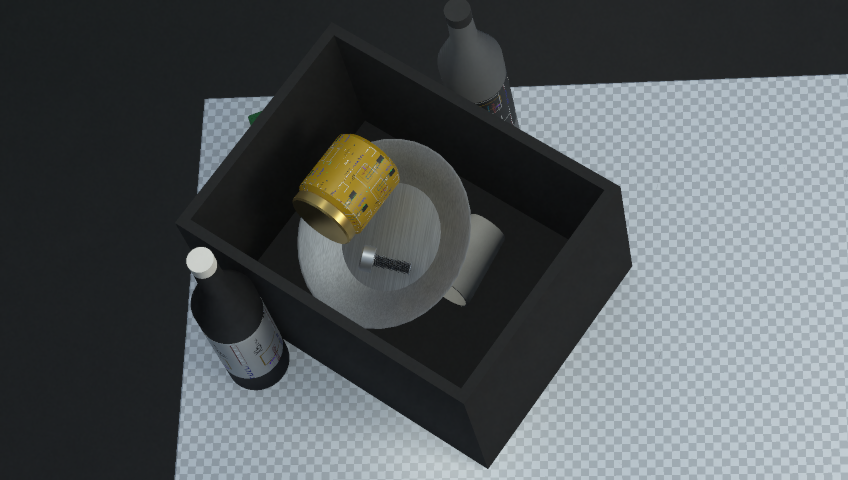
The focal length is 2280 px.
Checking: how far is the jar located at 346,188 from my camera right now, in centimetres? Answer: 256 centimeters
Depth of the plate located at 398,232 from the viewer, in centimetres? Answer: 263 centimeters
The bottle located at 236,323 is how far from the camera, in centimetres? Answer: 252 centimeters
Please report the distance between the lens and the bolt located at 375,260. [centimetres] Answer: 260 centimeters
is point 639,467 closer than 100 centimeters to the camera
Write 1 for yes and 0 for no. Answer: 0
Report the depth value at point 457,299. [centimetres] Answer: 270 centimeters
